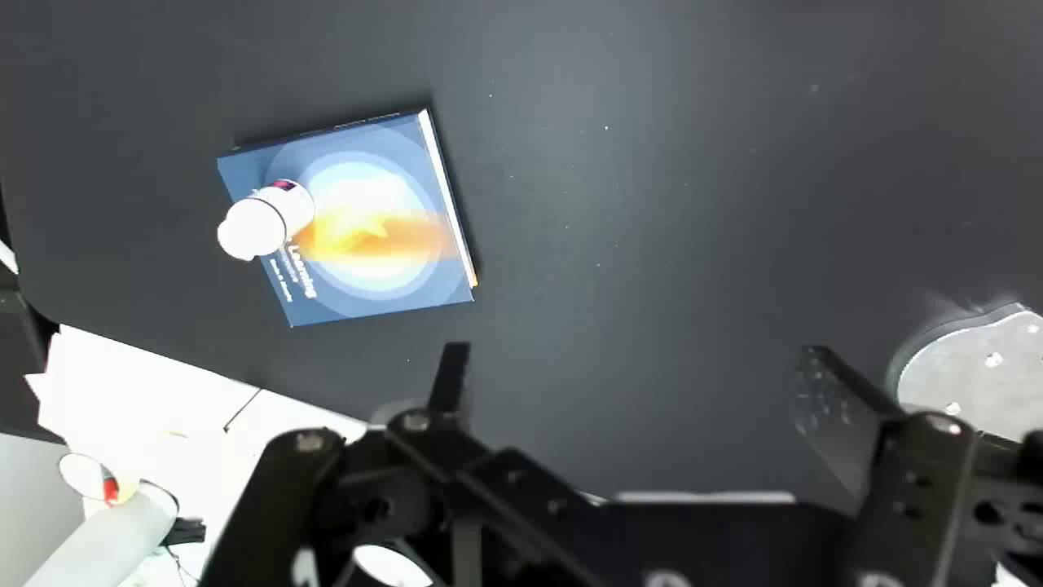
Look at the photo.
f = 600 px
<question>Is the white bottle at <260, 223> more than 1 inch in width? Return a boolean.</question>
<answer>true</answer>
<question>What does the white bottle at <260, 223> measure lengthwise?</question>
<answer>Roughly 4 inches at its longest.</answer>
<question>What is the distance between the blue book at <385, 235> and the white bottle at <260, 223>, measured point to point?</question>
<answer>They're about 5 inches apart.</answer>
